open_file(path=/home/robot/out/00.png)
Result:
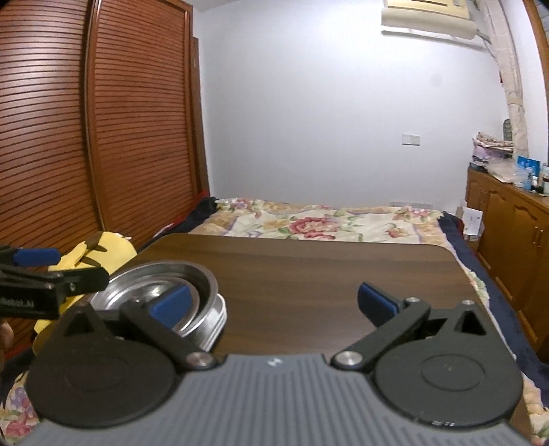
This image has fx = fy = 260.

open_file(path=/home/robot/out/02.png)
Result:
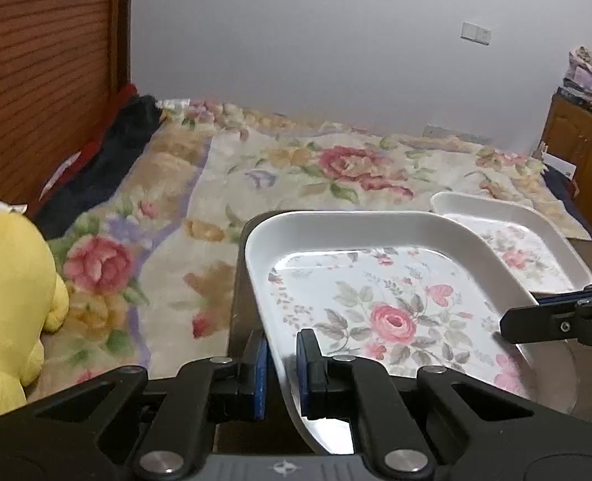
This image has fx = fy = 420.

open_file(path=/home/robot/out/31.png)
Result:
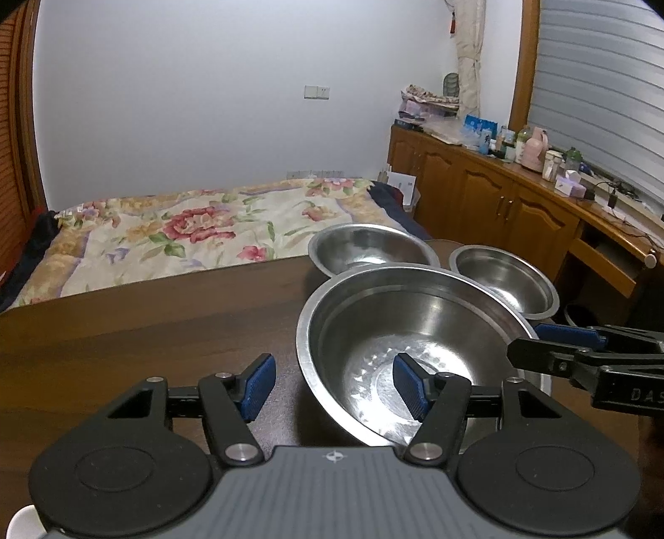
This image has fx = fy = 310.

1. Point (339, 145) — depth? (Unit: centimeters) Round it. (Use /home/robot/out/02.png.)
127
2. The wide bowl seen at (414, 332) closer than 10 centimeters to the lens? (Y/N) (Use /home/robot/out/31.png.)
N.
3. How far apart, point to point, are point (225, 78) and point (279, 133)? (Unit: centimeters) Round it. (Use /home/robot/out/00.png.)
79
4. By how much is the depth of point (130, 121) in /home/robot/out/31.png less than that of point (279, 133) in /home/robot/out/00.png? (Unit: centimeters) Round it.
71
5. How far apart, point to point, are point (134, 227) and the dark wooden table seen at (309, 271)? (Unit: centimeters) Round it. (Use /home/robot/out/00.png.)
94
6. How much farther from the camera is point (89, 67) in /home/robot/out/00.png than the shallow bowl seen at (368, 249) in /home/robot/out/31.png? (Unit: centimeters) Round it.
27
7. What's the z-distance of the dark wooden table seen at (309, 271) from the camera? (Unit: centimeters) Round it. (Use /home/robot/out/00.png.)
44
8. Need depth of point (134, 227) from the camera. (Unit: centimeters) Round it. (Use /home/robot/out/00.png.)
105
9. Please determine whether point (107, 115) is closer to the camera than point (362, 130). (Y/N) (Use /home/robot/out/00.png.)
Y.
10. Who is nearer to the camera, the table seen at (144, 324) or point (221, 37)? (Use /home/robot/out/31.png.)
table seen at (144, 324)
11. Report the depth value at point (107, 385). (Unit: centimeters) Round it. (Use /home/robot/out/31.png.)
19
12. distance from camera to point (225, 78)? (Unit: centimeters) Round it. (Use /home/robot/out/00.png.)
213
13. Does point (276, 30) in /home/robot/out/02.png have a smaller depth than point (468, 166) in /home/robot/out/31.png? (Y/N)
N.
